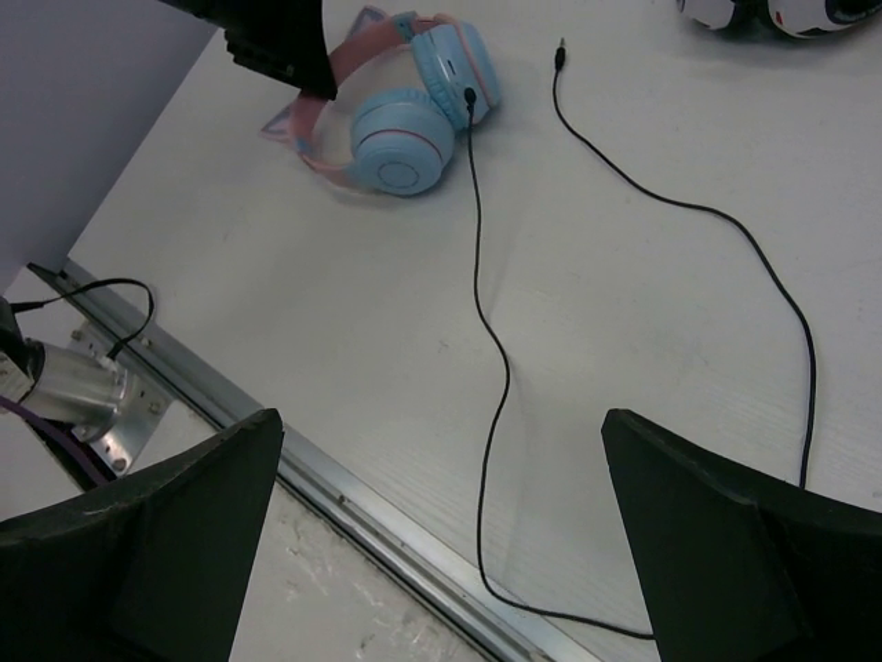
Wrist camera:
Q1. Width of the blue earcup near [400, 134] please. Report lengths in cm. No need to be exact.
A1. 8 centimetres

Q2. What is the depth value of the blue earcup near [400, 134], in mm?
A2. 405 millimetres

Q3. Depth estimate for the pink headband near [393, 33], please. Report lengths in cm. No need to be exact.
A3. 52 centimetres

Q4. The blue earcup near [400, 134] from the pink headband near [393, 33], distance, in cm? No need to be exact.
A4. 18 centimetres

